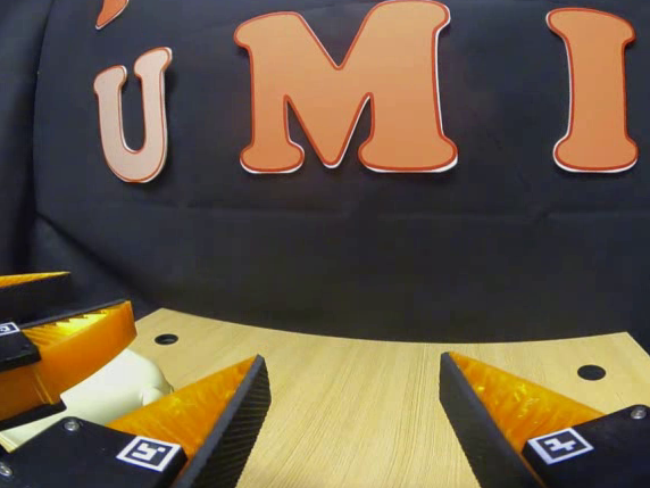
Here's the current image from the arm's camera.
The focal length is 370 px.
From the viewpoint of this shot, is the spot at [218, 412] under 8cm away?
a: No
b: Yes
a

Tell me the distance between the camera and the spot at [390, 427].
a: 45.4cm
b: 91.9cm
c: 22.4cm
a

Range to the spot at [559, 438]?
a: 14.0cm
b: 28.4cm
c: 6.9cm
c

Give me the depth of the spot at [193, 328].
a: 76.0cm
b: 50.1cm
a

